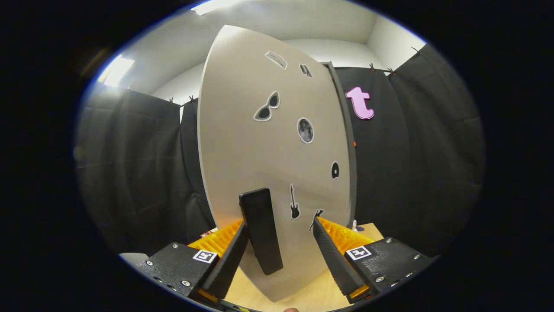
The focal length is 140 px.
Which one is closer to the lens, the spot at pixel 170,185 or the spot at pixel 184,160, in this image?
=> The spot at pixel 170,185.
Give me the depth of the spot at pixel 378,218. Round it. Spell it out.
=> Seventy-eight centimetres.
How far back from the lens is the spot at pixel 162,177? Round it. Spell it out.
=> Seventy-nine centimetres.
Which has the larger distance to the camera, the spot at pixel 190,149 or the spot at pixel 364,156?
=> The spot at pixel 190,149.
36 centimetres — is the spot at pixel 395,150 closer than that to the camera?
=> No.
